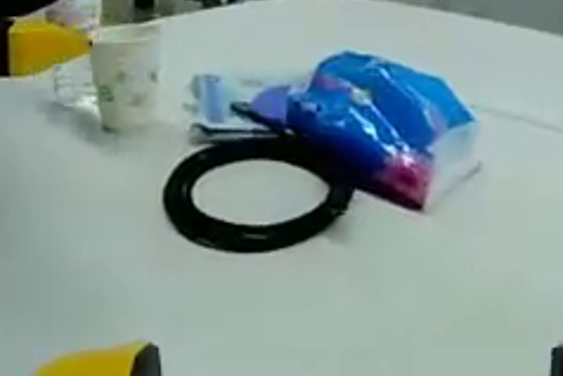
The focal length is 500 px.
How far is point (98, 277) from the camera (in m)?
0.242
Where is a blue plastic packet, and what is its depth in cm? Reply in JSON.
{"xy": [403, 133], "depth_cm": 34.6}
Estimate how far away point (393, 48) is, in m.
0.756
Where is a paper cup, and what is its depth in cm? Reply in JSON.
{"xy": [124, 50], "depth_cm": 38.0}
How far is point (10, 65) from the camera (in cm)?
22.2
